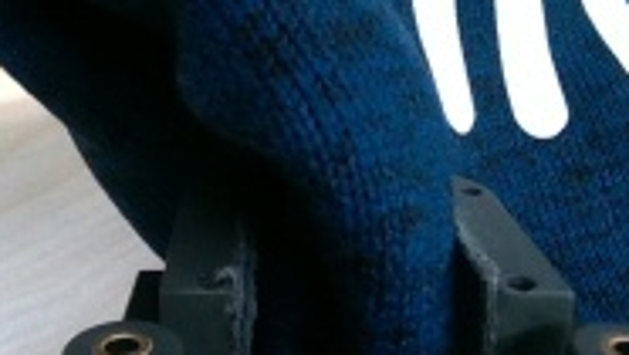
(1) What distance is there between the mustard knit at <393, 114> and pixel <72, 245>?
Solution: No mustard knit visible
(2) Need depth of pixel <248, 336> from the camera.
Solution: Around 8.4 centimeters
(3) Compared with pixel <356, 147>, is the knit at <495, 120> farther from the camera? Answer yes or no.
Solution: Yes
